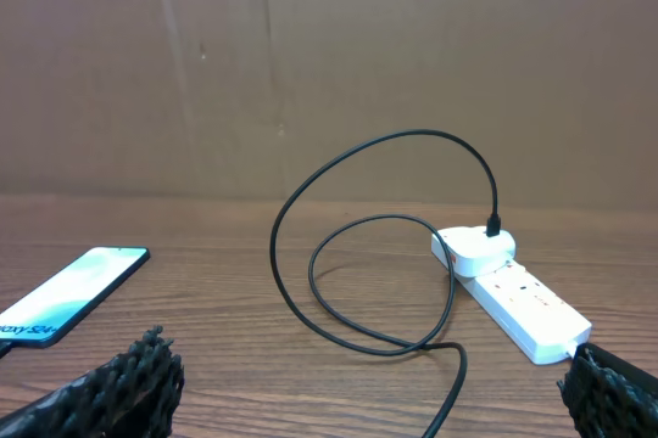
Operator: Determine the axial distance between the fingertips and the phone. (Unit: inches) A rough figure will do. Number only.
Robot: 9
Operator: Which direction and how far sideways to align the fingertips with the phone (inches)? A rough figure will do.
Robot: left: 13
